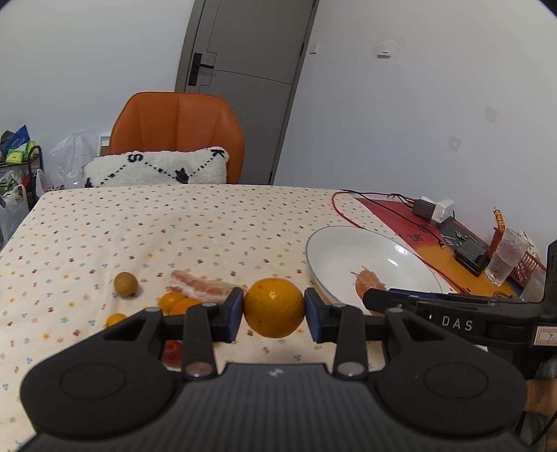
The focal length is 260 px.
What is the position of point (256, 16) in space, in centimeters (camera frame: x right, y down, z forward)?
(-13.4, -151.8, 133.8)

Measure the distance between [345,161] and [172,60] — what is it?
1.31 metres

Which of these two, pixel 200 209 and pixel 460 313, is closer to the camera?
pixel 460 313

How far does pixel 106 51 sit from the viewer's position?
1.09m

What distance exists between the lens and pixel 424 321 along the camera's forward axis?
83 mm

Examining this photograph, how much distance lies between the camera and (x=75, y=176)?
3.979 feet

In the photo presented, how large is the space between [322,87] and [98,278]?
1681 mm

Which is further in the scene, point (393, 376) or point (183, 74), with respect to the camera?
point (183, 74)

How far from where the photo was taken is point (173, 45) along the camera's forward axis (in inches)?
50.21

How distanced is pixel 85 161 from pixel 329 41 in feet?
5.80

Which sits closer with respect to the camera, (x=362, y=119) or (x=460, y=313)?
(x=460, y=313)

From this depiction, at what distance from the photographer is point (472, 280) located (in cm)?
43.9

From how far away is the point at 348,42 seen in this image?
1.21 meters

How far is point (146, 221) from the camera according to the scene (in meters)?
0.36

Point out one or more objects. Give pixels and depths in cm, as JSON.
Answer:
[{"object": "brownish round fruit", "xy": [125, 284], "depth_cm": 23.0}, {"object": "white cushion", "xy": [157, 169], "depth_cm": 71.0}, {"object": "dotted tablecloth", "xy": [174, 223], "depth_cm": 37.3}]

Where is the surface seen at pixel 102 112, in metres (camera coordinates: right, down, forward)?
(-1.166, -0.811, 1.321)

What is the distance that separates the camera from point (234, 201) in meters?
0.48

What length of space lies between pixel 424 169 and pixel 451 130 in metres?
0.21
